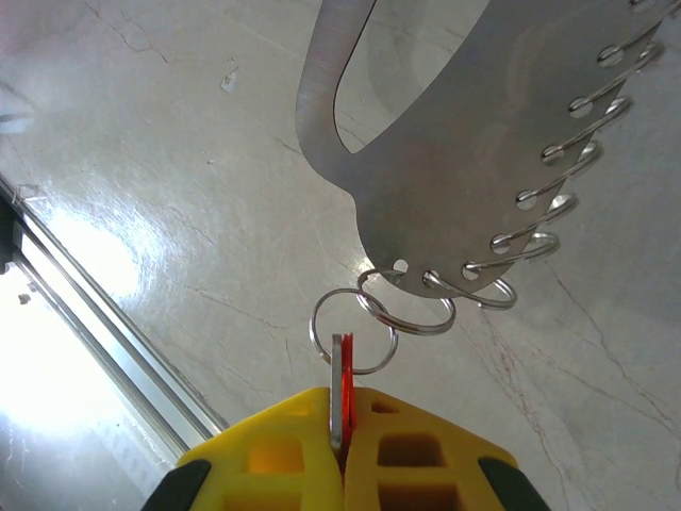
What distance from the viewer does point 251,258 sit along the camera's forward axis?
185mm

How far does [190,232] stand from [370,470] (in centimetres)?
16.6

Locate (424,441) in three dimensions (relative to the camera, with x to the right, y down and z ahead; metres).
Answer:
(0.015, 0.031, 0.071)

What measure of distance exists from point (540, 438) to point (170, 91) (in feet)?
0.65

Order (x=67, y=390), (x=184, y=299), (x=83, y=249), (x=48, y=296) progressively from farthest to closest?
(x=67, y=390) > (x=48, y=296) > (x=83, y=249) > (x=184, y=299)

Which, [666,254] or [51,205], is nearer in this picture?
[666,254]

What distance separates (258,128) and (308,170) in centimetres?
2.8

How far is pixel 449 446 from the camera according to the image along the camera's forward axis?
66mm

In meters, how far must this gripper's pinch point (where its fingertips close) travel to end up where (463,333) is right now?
0.07

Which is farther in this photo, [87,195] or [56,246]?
[56,246]

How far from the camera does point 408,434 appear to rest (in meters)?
0.07

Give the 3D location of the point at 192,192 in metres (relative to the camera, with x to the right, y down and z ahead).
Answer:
(-0.067, -0.030, 0.194)

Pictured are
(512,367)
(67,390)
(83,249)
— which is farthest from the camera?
(67,390)

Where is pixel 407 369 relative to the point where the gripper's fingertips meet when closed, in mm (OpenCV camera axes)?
(25, 7, 65)

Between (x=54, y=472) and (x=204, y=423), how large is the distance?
0.28 meters

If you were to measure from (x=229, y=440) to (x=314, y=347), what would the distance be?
0.11m

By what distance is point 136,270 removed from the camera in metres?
0.24

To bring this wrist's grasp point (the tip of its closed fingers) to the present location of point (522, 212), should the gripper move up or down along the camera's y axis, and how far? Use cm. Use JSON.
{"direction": "up", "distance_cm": 4.7}

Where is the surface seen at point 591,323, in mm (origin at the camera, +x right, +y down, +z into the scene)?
(74, 19, 119)

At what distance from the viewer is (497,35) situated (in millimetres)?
107

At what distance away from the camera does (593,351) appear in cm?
12.1

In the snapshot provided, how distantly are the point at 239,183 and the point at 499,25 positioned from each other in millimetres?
112

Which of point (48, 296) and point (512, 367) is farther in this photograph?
point (48, 296)

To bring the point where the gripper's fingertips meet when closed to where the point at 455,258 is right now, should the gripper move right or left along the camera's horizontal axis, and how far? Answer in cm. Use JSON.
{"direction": "right", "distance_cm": 3.3}

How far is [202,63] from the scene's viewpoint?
170 mm

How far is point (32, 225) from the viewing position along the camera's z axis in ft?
0.96

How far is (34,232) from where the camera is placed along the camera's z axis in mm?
296
